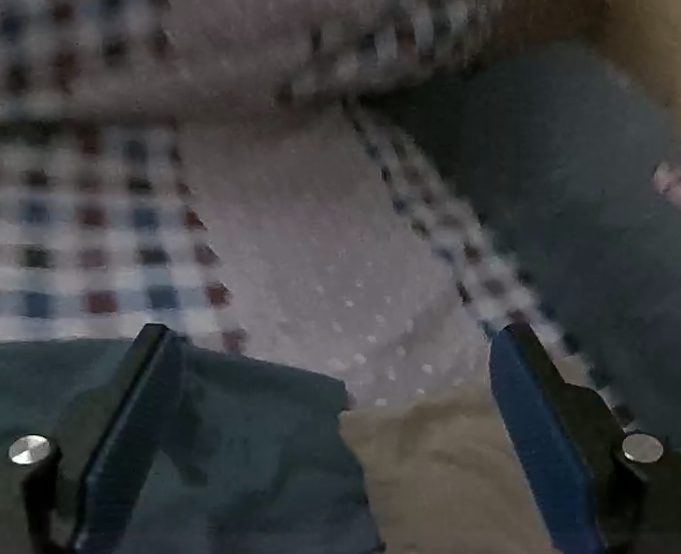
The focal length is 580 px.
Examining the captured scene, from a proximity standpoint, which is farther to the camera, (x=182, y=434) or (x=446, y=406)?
(x=446, y=406)

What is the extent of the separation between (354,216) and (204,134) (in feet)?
0.626

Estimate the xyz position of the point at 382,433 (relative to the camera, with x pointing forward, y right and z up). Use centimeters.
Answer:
(41.9, 3.1, -11.8)

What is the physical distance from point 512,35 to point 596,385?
0.482m

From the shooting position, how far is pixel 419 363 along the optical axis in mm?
504

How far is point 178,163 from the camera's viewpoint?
0.569 metres

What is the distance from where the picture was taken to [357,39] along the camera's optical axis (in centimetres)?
61.6

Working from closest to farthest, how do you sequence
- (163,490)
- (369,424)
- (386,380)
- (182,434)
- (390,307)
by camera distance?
(163,490)
(182,434)
(369,424)
(386,380)
(390,307)

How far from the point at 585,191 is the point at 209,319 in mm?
445

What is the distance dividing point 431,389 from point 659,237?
0.312 metres

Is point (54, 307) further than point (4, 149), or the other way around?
point (4, 149)

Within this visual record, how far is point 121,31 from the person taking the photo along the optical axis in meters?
0.481

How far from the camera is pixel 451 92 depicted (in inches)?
29.74

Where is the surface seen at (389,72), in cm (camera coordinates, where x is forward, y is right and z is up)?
(67.5, 6.1, 25.0)

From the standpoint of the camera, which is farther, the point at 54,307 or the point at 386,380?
the point at 386,380

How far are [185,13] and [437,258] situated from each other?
1.203 feet

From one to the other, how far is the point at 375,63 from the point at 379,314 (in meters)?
0.314

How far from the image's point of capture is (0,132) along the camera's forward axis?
0.475 metres

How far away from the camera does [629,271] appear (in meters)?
0.559

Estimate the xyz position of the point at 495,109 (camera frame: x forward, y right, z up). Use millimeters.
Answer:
(718, 207, 216)

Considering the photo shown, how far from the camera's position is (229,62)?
0.554 metres

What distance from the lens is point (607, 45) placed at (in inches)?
32.01

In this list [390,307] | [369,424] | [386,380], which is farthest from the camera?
[390,307]
